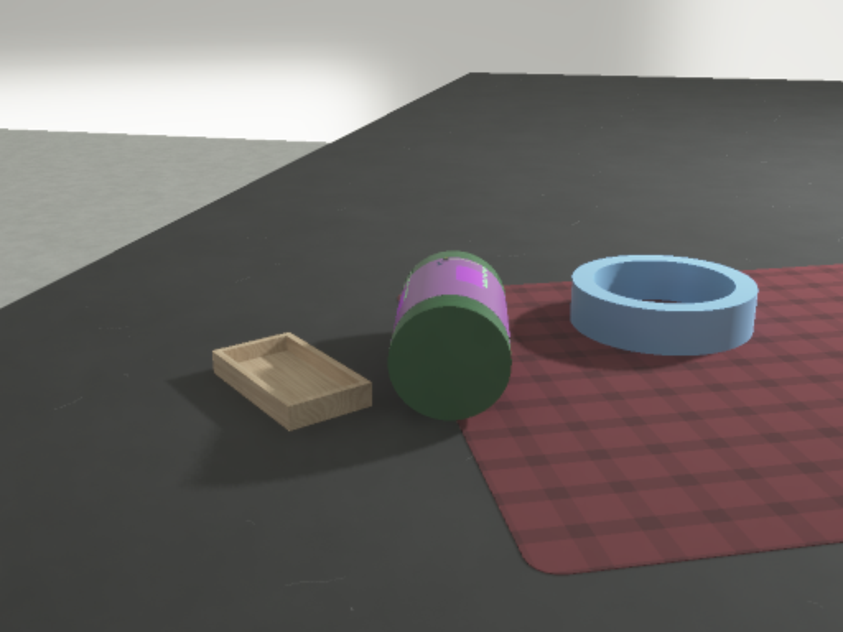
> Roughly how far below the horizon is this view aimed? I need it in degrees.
20°
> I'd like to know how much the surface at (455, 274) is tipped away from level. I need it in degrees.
3°
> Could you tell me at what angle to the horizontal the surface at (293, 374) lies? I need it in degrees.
0°
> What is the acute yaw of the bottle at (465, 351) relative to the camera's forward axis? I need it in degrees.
3°
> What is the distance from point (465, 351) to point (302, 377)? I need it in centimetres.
9.0 cm
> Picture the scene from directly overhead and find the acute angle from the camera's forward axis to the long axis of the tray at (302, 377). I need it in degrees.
36°
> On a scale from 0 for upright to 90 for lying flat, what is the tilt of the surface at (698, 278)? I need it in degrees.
0°
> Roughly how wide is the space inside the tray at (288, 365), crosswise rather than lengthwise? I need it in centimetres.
3.5 cm
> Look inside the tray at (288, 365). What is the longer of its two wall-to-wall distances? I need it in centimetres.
7.0 cm
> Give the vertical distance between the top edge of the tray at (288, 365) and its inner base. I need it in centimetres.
0.8 cm
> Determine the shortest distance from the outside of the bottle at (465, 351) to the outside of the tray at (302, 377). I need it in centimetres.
1.2 cm
